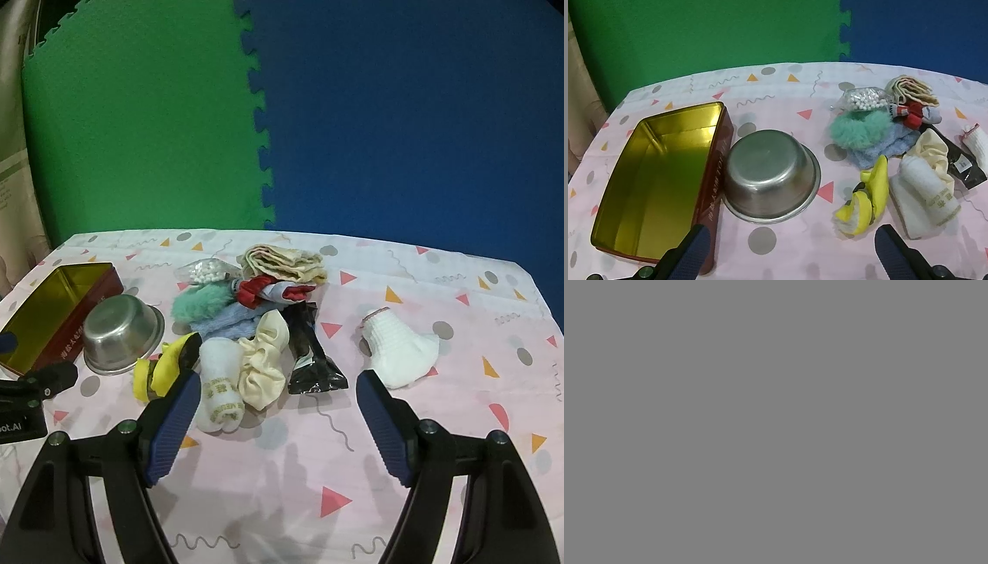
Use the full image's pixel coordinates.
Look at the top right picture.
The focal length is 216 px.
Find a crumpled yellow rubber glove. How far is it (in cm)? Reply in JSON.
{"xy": [863, 198], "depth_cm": 18.9}
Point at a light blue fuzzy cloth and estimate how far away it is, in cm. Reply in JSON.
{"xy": [881, 146], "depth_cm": 24.8}
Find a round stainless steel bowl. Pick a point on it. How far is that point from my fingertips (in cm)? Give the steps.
Where the fingertips would meet: at (792, 222), depth ≈ 13.1 cm
Round stainless steel bowl: at (771, 174), depth ≈ 22.5 cm
Forward = object depth − fingertip depth = 22.5 − 13.1 = 9.4 cm
Right of the fingertips ≈ -2.2 cm
Down from the fingertips ≈ -2.7 cm
Straight-line distance = √(forward² + right² + down²) = √(9.4² + (-2.2)² + (-2.7)²) = 10.0 cm
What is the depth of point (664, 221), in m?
0.243
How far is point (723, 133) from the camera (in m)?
0.285
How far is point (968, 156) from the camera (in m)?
0.205
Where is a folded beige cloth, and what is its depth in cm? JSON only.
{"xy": [912, 88], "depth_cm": 24.3}
